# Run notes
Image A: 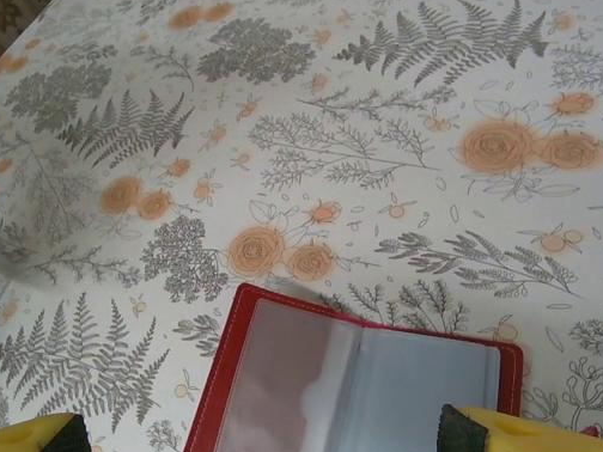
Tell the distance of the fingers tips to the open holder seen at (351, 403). approximately 0.170 metres
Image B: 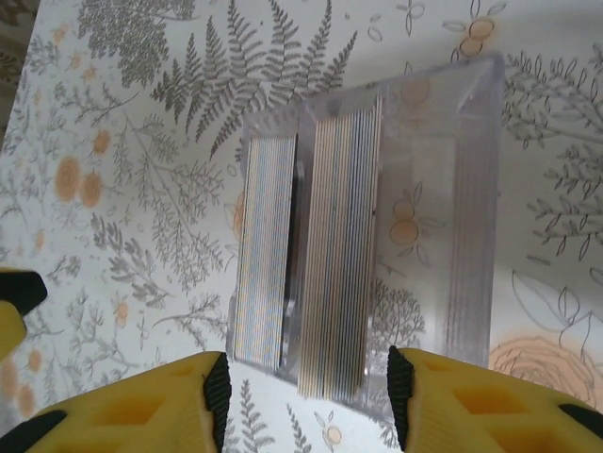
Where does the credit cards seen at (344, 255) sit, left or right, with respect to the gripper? right
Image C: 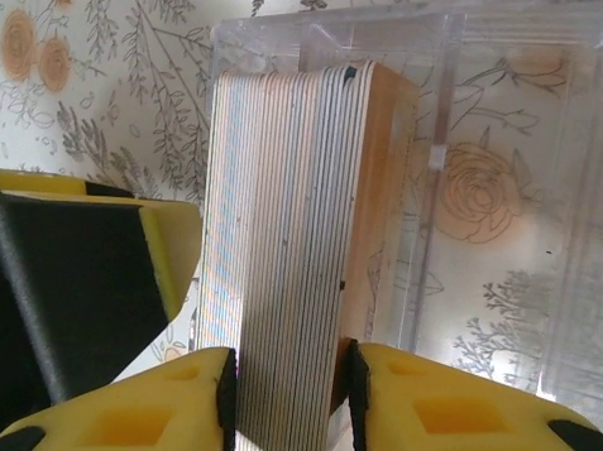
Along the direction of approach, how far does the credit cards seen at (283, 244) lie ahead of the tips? approximately 0.010 metres
